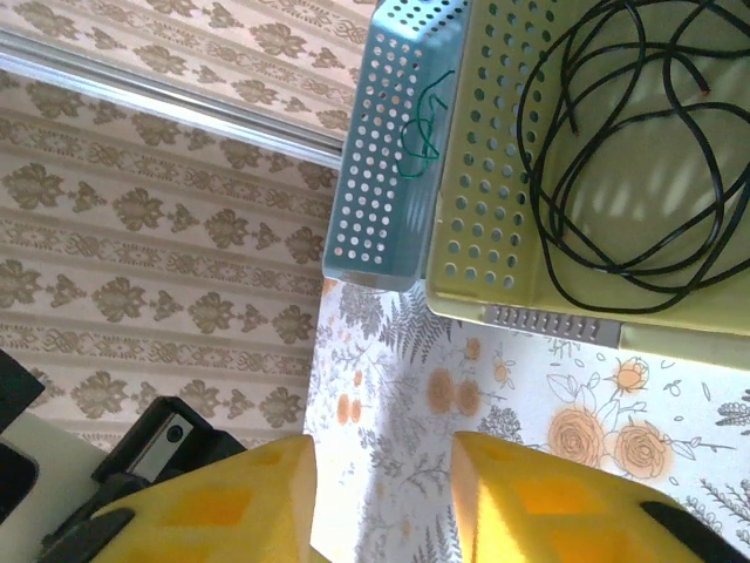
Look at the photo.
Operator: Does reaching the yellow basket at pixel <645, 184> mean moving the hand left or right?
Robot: Going by the photo, right.
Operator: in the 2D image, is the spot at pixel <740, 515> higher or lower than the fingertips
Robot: In the 2D image, the spot at pixel <740, 515> appears lower than the fingertips.
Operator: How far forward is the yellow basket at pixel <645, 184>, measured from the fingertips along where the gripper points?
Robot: That'd be 18.5 cm.
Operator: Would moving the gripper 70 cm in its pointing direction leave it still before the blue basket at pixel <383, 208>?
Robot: No
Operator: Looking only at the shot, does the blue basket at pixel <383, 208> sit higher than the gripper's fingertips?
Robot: Yes.
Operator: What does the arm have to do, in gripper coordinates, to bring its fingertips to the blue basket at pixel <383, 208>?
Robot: Shift 0.8 cm right, 7.0 cm down and 42.7 cm forward.
